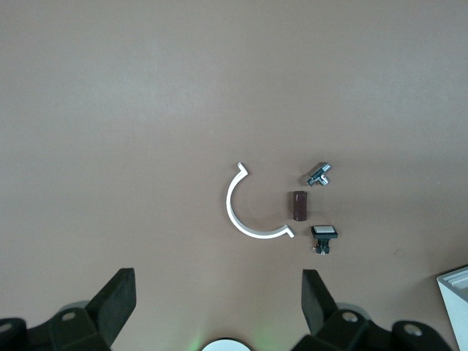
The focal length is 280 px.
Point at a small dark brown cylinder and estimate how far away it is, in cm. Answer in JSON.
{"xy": [299, 205], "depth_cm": 60.9}
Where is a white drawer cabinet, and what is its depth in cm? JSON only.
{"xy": [458, 293], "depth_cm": 58.1}
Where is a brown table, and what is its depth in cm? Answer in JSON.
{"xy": [131, 110], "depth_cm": 60.2}
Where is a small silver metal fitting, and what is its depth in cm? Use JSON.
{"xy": [319, 174], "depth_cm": 60.0}
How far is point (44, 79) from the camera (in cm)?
59.5
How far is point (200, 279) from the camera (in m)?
0.68
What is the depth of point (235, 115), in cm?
59.8
